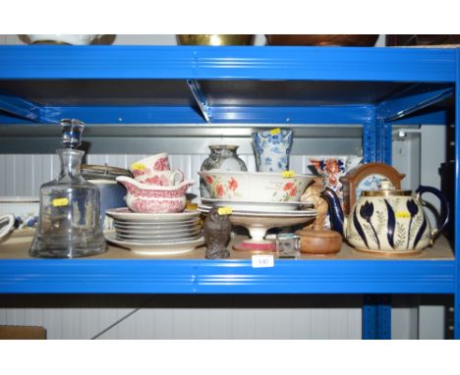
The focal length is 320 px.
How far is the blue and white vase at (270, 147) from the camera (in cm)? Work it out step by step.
Edges: (273, 128), (273, 172)
Actual size ≈ 12.3 cm
Size in the image = 172 − 128 = 44 px
Distance = focal length × actual size ÷ size in the image = 320 × 12.3 ÷ 44 = 89.5 cm
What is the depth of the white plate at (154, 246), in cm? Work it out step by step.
Edges: (106, 240), (203, 244)
Actual size ≈ 22.4 cm
Size in the image = √((203 − 106)² + (244 − 240)²) = 97 px
Distance = focal length × actual size ÷ size in the image = 320 × 22.4 ÷ 97 = 73.9 cm
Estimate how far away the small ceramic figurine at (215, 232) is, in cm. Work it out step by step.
Edges: (216, 206), (216, 259)
Actual size ≈ 11.7 cm
Size in the image = 259 − 206 = 53 px
Distance = focal length × actual size ÷ size in the image = 320 × 11.7 ÷ 53 = 70.6 cm
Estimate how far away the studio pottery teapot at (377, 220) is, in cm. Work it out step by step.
Edges: (330, 220), (448, 217)
Actual size ≈ 26.7 cm
Size in the image = √((448 − 330)² + (220 − 217)²) = 118 px
Distance = focal length × actual size ÷ size in the image = 320 × 26.7 ÷ 118 = 72.4 cm
